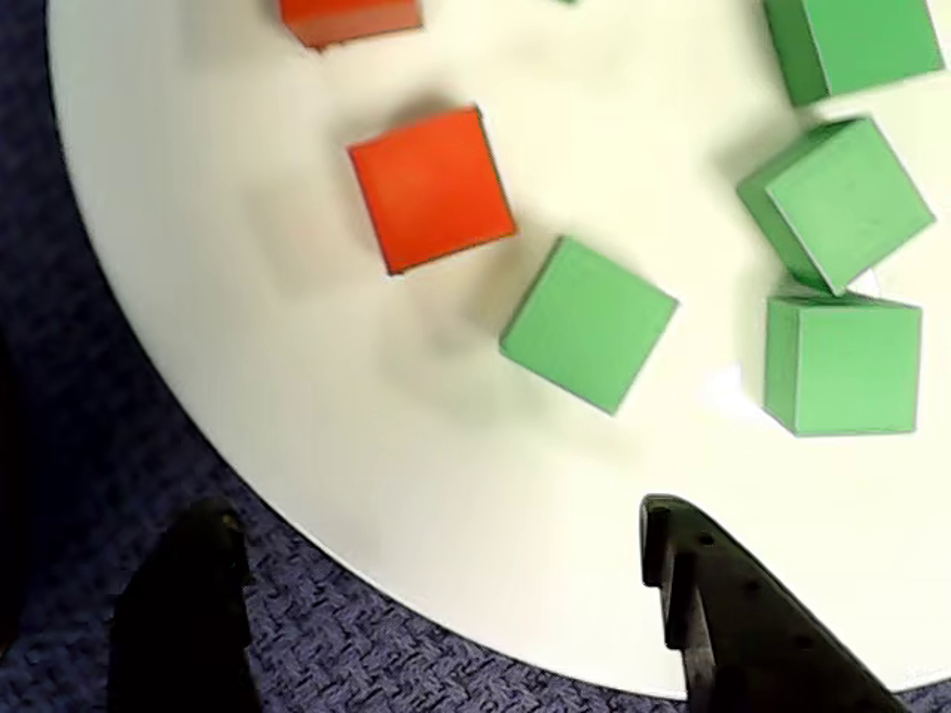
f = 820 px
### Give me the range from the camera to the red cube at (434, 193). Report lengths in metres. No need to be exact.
0.13

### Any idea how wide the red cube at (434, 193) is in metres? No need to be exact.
0.02

